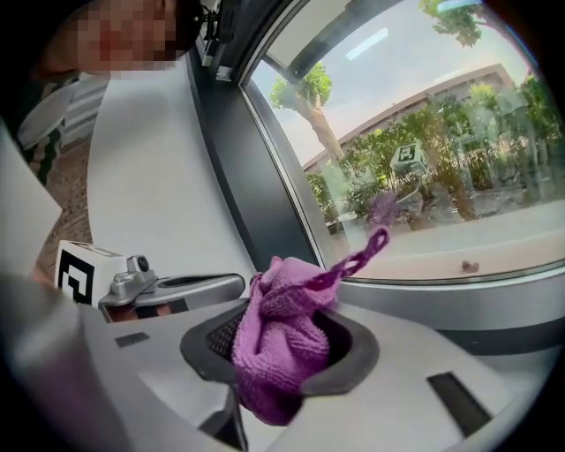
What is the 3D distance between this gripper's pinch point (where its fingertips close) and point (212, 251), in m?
0.165

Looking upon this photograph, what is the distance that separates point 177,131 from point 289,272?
14.09 inches

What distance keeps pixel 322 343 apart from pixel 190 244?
23.5cm

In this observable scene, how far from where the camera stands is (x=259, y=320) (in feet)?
0.250

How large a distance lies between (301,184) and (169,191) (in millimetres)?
269

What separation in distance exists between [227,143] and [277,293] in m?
0.269

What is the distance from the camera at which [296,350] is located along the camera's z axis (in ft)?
0.198

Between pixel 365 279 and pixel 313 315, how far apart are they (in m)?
0.217

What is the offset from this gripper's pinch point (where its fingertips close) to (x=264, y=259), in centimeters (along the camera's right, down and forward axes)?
(-2.4, -0.1, 11.6)

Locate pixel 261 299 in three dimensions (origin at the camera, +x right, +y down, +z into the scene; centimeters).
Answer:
(-1.5, 5.0, 8.7)

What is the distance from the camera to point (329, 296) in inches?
3.23

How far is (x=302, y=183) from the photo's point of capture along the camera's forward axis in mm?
287

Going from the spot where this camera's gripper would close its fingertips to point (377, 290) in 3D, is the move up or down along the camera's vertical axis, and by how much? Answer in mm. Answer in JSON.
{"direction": "down", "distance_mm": 56}

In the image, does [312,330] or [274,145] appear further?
[274,145]

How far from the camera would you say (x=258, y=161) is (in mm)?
250

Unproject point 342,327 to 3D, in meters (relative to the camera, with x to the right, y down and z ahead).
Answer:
(0.032, 0.052, 0.058)

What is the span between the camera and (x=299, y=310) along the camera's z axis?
77 millimetres

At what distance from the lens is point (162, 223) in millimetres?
187

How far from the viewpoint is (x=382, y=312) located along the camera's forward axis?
150 mm

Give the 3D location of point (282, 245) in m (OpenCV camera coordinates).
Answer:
(0.000, 0.031, 0.249)

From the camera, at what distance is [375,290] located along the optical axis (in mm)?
198

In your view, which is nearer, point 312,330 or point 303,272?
point 312,330

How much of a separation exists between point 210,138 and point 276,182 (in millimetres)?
158

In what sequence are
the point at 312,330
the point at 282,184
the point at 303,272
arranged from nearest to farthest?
the point at 312,330 < the point at 303,272 < the point at 282,184

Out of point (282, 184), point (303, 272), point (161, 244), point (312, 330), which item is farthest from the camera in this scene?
point (282, 184)

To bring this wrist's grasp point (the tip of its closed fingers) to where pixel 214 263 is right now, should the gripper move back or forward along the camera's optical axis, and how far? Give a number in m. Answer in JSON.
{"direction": "forward", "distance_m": 0.113}

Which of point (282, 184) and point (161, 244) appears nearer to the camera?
point (161, 244)
